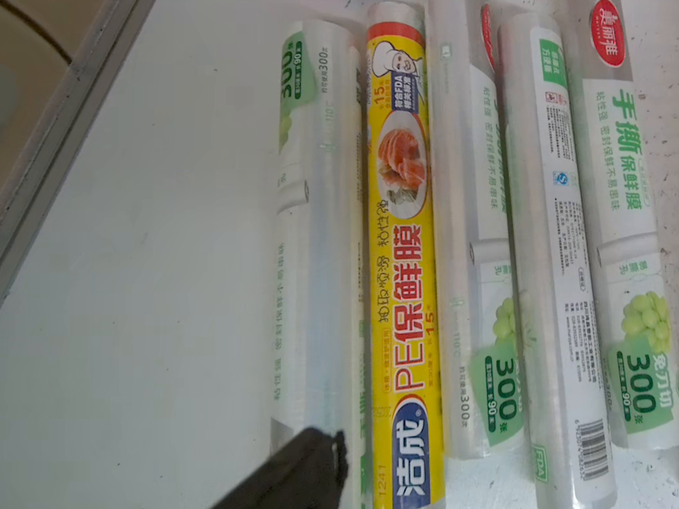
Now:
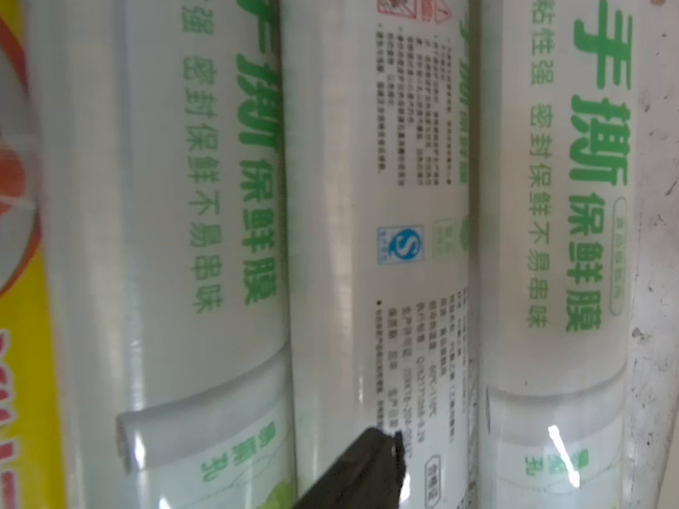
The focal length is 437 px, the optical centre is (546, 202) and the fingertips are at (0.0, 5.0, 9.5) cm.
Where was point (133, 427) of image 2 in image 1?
[473, 246]
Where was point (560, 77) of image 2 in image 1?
[609, 116]
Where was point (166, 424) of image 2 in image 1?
[483, 247]
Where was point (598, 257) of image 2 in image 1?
[635, 180]
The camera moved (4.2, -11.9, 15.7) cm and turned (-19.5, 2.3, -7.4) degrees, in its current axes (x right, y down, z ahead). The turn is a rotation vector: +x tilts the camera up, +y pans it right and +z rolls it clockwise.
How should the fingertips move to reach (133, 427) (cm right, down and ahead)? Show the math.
Same point in image 1: (473, 246)
Lens distortion: small
Without the rotation = (473, 246) rotated by (19.5, -2.3, 7.4) degrees = (457, 84)
Parallax in y = 84 - 427 = -343 px
Pixels from centre = 84 - 202 = -118 px
Depth = (focal length * move down - pixels from centre * move ahead) / parallax = (437 * (-11.9) - (-118) * 15.7) / (-343) = (-5200.3 - (-1852.6)) / (-343) = -3347.7 / (-343) = 9.8 cm
Right of the camera ~ -9.3 cm
Down from the camera ~ 4.7 cm
From the fingertips = (right, down, depth) - fingertips = (-9.3, 4.7, 9.8) - (0.0, 5.0, 9.5) = (-9.3, -0.3, 0.3) cm
Between the fingers? no
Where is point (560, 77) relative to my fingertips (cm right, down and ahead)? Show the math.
Same point in image 1: (609, 116)
Lens distortion: small
Without the rotation = (609, 116) rotated by (19.5, -2.3, 7.4) degrees = (621, -46)
Parallax in y = -46 - 77 = -123 px
Pixels from centre = -46 - 202 = -248 px
Depth = (focal length * move down - pixels from centre * move ahead) / parallax = (437 * (-11.9) - (-248) * 15.7) / (-123) = (-5200.3 - (-3893.6)) / (-123) = -1306.7 / (-123) = 10.6 cm
Right of the camera ~ 0.3 cm
Down from the camera ~ -2.9 cm
From the fingertips = (right, down, depth) - fingertips = (0.3, -2.9, 10.6) - (0.0, 5.0, 9.5) = (0.3, -7.9, 1.1) cm
Between the fingers? no
